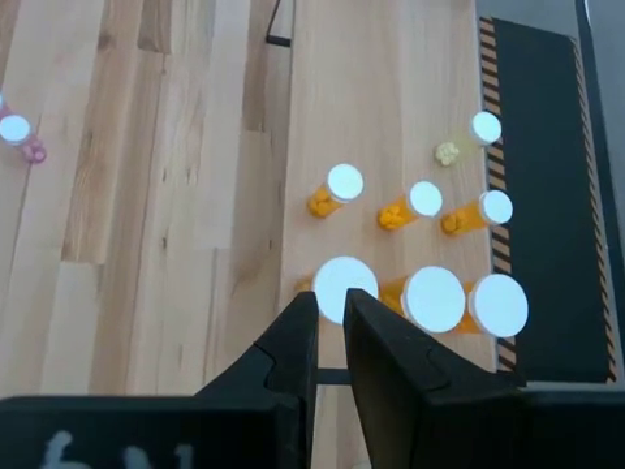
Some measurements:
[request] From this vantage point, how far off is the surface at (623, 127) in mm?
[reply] approx. 1968 mm
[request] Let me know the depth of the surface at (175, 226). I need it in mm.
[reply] approx. 462 mm
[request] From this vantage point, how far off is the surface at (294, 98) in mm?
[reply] approx. 374 mm
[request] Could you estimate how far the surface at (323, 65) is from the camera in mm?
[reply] approx. 389 mm
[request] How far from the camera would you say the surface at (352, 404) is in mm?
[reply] approx. 479 mm
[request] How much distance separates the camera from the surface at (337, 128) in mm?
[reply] approx. 380 mm
